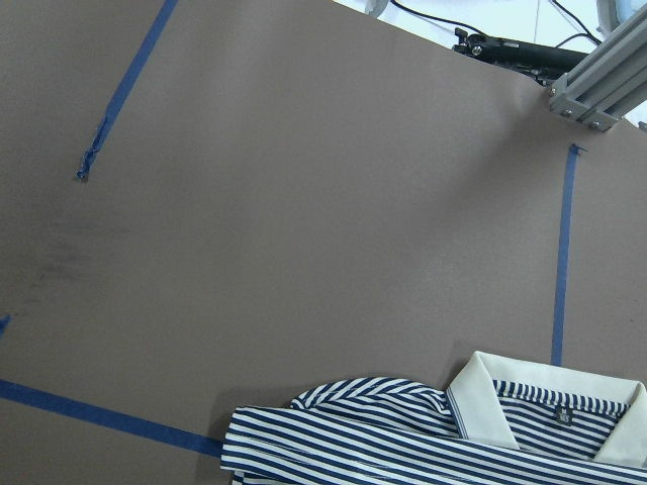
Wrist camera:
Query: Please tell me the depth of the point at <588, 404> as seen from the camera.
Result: 372 mm
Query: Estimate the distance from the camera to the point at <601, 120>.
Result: 461 mm
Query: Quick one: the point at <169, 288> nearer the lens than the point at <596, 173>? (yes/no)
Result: Yes
